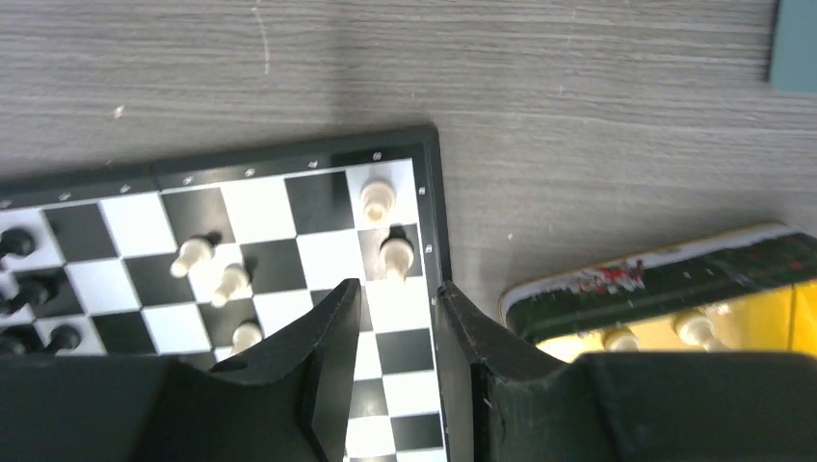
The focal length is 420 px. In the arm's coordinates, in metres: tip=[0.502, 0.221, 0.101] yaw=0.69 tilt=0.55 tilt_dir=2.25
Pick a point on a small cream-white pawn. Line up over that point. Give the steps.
Small cream-white pawn: pixel (197, 247)
Going straight down, the gripper lands at: (396, 228)
Gap right in the image ≈ -0.103 m
Gap up in the image ≈ -0.008 m
Image right, in the arm's axes = (cos(yaw), sin(yaw)) = (cos(0.69), sin(0.69)) = (0.771, 0.637)
Image up, in the arm's axes = (-sin(yaw), cos(yaw)) = (-0.637, 0.771)
Move = gap right · image right + gap up · image up = -0.103 · (0.771, 0.637) + (-0.008) · (-0.637, 0.771) = (-0.074, -0.072) m
New position = tip + move = (0.502, 0.221) + (-0.074, -0.072) = (0.428, 0.149) m
Length of the move = √((-0.074)² + (-0.072)²) = 0.103 m
Lined up before moving (within 0.02 m)? 0.103 ≥ 0.02, so no
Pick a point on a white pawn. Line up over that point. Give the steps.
White pawn: pixel (395, 249)
Going straight down, the gripper lands at: (396, 228)
Gap right in the image ≈ -0.001 m
Gap up in the image ≈ -0.009 m
Image right, in the arm's axes = (cos(yaw), sin(yaw)) = (cos(0.69), sin(0.69)) = (0.771, 0.637)
Image up, in the arm's axes = (-sin(yaw), cos(yaw)) = (-0.637, 0.771)
Move = gap right · image right + gap up · image up = -0.001 · (0.771, 0.637) + (-0.009) · (-0.637, 0.771) = (0.005, -0.008) m
New position = tip + move = (0.502, 0.221) + (0.005, -0.008) = (0.507, 0.213) m
Length of the move = √(0.005² + (-0.008)²) = 0.009 m
Lined up before moving (within 0.02 m)? 0.009 < 0.02, so yes
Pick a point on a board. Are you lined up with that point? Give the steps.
Board: pixel (268, 199)
Going straight down, the gripper lands at: (396, 228)
Gap right in the image ≈ -0.065 m
Gap up in the image ≈ 0.016 m
Image right, in the arm's axes = (cos(yaw), sin(yaw)) = (cos(0.69), sin(0.69)) = (0.771, 0.637)
Image up, in the arm's axes = (-sin(yaw), cos(yaw)) = (-0.637, 0.771)
Move = gap right · image right + gap up · image up = -0.065 · (0.771, 0.637) + 0.016 · (-0.637, 0.771) = (-0.060, -0.029) m
New position = tip + move = (0.502, 0.221) + (-0.060, -0.029) = (0.442, 0.192) m
Length of the move = √((-0.060)² + (-0.029)²) = 0.067 m
Lined up (within 0.02 m)? 0.067 ≥ 0.02, so no
